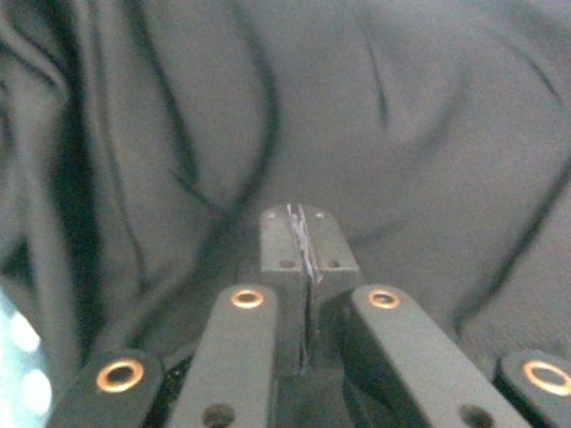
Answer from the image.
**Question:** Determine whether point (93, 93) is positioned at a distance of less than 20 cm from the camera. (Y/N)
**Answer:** Y.

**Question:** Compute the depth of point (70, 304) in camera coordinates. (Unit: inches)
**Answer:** 4.7 in.

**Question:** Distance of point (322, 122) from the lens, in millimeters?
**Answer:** 145 mm.

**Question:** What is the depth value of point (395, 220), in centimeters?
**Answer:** 15.0 cm.

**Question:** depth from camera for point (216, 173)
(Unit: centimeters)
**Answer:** 13.8 cm.

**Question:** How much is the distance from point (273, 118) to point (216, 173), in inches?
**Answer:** 1.2 in.

